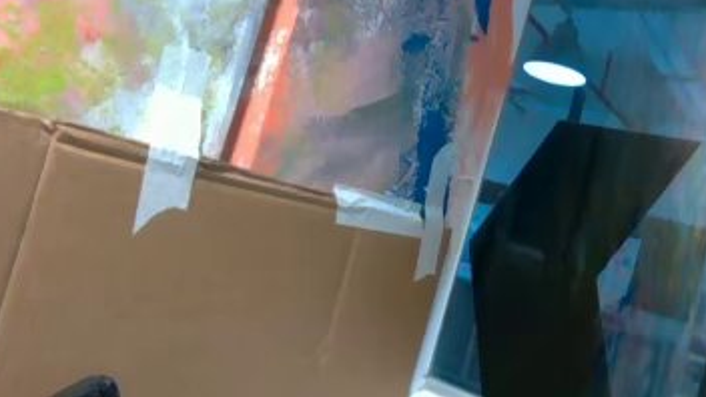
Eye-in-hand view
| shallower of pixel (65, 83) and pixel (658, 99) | pixel (65, 83) |
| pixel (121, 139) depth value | 0.551 meters |
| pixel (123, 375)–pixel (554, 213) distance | 0.604 meters |
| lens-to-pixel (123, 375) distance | 0.598 meters |
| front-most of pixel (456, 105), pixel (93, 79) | pixel (93, 79) |
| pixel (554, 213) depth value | 0.922 meters |
